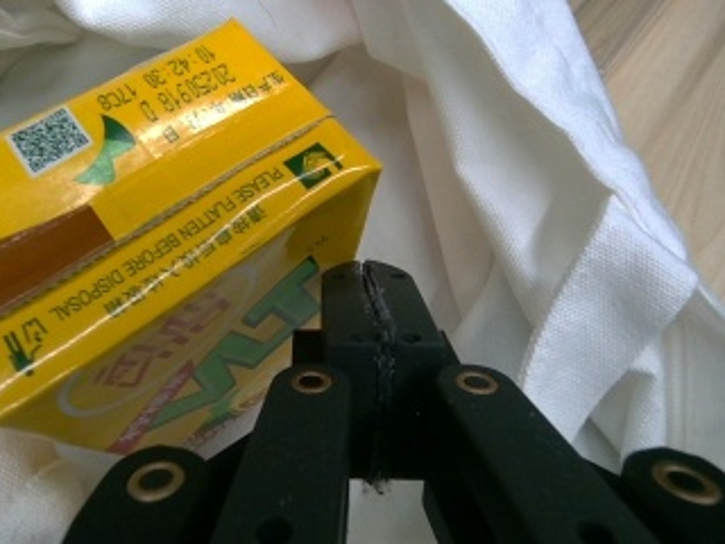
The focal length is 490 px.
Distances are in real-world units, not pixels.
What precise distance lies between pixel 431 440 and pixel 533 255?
6.5 centimetres

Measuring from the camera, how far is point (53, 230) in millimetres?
64

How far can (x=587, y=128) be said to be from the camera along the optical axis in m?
0.116

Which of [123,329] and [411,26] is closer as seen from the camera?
[123,329]

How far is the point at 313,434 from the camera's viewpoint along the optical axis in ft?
0.200

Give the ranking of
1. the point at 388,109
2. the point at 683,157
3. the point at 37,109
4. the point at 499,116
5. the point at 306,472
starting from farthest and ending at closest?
the point at 683,157, the point at 388,109, the point at 37,109, the point at 499,116, the point at 306,472

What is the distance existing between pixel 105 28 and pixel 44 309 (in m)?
0.086

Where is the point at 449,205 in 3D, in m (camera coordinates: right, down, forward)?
(0.028, -0.022, 0.165)

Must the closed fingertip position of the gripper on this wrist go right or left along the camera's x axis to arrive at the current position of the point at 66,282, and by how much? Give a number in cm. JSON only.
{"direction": "left", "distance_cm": 3.9}

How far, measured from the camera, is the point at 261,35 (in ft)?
0.458

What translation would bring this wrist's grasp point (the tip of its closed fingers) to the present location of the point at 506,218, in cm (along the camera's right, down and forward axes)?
(3.7, -2.1, 1.5)

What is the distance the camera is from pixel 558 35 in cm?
12.5

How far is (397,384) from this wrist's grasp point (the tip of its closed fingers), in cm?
3.7

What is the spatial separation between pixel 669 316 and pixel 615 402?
0.031 metres

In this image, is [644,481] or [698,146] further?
[698,146]

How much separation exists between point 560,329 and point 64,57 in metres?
0.163

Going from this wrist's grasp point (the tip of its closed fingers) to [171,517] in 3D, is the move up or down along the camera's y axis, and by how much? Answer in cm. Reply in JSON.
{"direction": "down", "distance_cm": 1.9}

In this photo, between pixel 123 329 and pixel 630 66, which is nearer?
pixel 123 329

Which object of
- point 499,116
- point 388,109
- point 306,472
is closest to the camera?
point 306,472

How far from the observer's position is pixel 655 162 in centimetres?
22.6

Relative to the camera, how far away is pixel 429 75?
0.131 m

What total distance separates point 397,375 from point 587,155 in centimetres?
7.0

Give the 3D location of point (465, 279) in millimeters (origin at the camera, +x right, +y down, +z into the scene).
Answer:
(33, 3, 162)

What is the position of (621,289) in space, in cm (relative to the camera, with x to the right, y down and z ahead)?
(5.6, 0.4, 11.2)

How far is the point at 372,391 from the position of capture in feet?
0.259

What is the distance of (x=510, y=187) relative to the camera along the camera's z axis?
131 millimetres

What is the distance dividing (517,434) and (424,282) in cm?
11.6
